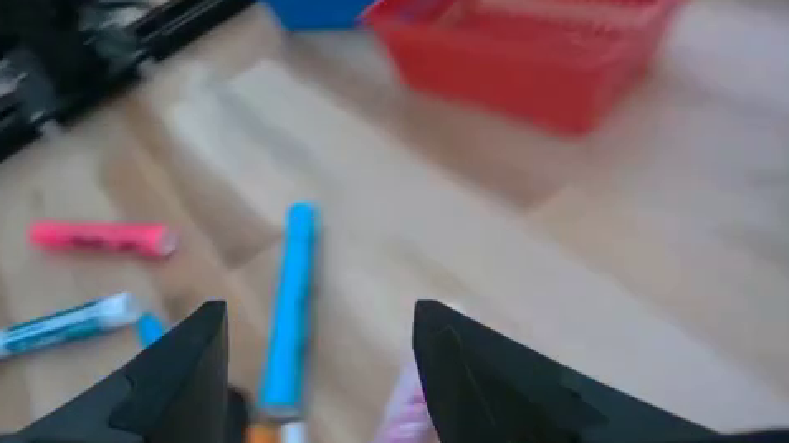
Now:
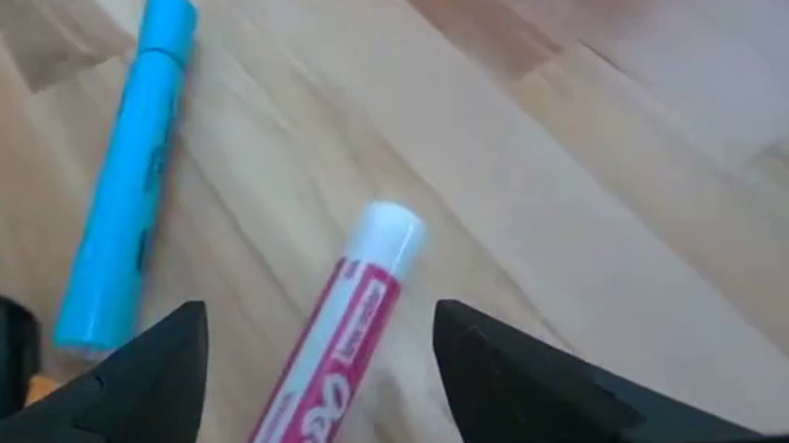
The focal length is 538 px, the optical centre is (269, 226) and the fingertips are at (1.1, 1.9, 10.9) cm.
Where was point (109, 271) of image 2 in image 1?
[285, 357]
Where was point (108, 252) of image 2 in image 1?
[283, 350]
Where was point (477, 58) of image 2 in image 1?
[500, 206]
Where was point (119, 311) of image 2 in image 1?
[292, 379]
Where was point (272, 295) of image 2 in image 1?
[379, 368]
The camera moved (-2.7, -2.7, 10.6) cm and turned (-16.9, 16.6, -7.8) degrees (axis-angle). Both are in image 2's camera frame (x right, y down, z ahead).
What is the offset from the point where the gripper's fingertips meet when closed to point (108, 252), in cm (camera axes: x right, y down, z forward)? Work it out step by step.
Same point in image 1: (283, 350)
Lens distortion: small
Corrected for the turn = (283, 350) rotated by (16.9, -16.6, 7.8) degrees = (118, 180)
Shift in y = 180 − 252 = -72 px
Pixels from centre = 180 − 226 = -46 px
Depth = (focal length × move down − pixels from centre × move ahead) ÷ shift = (538 × (-2.7) − (-46) × 10.6) ÷ (-72) = (-1452.6 − (-487.6)) ÷ (-72) = -965 ÷ (-72) = 13.4 cm
Right of the camera = (x − centre x) × depth ÷ focal length = (108 − 269) × 13.4 ÷ 538 = -4.0 cm
Down from the camera = (y − centre y) × depth ÷ focal length = (252 − 226) × 13.4 ÷ 538 = 0.6 cm
Offset = (right, down, depth) − fingertips = (-4.0, 0.6, 13.4) − (1.1, 1.9, 10.9) = (-5.1, -1.3, 2.5) cm
Between the fingers? no
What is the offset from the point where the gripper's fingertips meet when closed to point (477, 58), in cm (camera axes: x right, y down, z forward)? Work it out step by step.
Same point in image 1: (500, 206)
Lens distortion: small
Corrected for the turn = (500, 206) rotated by (16.9, -16.6, 7.8) degrees = (349, 69)
Shift in x = 349 − 477 = -128 px
Pixels from centre = 349 − 269 = 80 px
Depth = (focal length × move right − pixels from centre × move ahead) ÷ shift = (538 × (-2.7) − 80 × 10.6) ÷ (-128) = (-1452.6 − 848) ÷ (-128) = -2300.6 ÷ (-128) = 18.0 cm
Right of the camera = (x − centre x) × depth ÷ focal length = (477 − 269) × 18.0 ÷ 538 = 7.0 cm
Down from the camera = (y − centre y) × depth ÷ focal length = (58 − 226) × 18.0 ÷ 538 = -5.6 cm
Offset = (right, down, depth) − fingertips = (7.0, -5.6, 18.0) − (1.1, 1.9, 10.9) = (5.9, -7.5, 7.1) cm
Between the fingers? no
